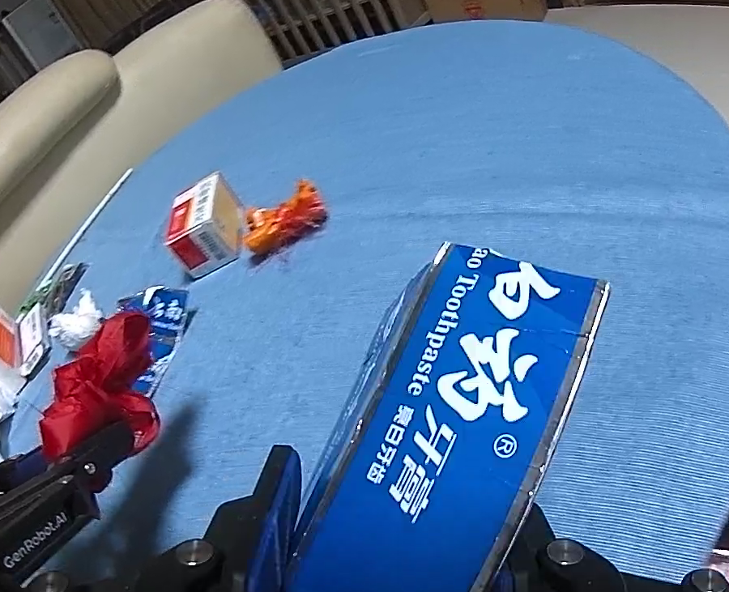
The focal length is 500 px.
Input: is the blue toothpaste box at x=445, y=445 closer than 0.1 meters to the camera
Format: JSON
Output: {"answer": true}
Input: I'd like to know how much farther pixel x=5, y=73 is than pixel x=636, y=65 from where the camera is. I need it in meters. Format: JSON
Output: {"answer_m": 3.05}
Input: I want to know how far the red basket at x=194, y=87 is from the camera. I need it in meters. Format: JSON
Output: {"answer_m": null}
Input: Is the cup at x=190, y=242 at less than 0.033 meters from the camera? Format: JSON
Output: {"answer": null}
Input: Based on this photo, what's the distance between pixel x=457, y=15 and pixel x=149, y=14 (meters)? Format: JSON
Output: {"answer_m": 2.41}
